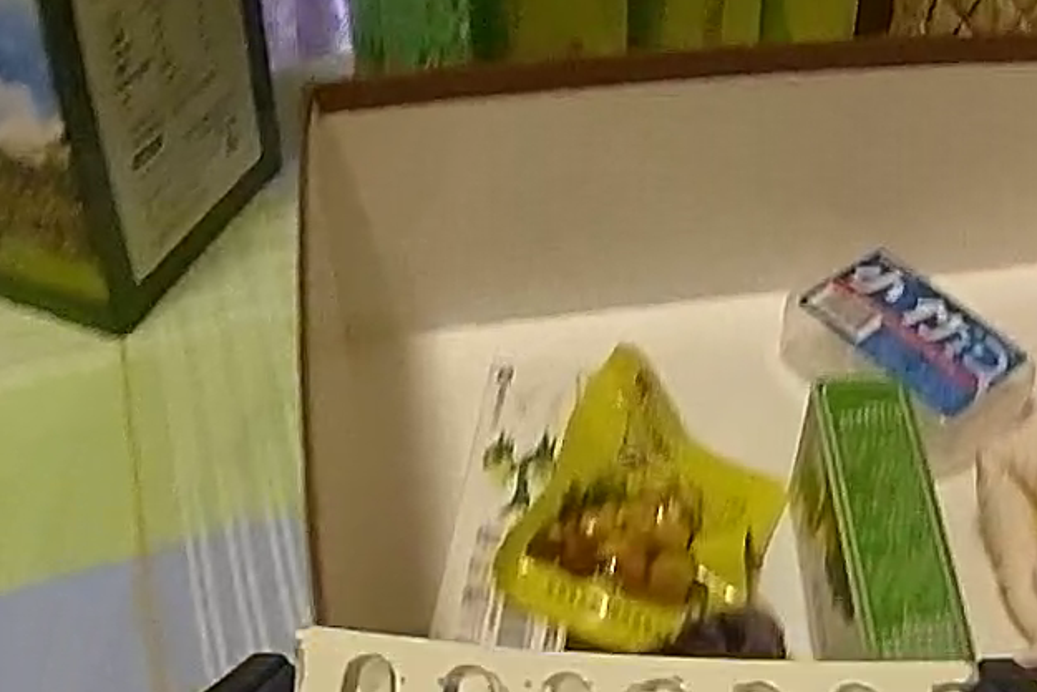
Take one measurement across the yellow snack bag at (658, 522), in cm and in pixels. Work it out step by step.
Physical size ≈ 7.2 cm
Opposite edges: (553, 467), (756, 574)
Size in pixels = √((756 - 553)² + (574 - 467)²) = 229 px
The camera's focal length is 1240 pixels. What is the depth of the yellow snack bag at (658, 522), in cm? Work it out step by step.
Depth = focal length × physical size / size in pixels = 1240 × 7.2 / 229 = 39.0 cm
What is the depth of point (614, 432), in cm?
39.9
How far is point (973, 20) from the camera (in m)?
0.69
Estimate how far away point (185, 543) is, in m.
0.40
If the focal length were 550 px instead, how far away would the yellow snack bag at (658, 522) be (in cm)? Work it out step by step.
Depth = focal length × physical size / size in pixels = 550 × 7.2 / 229 = 17.3 cm
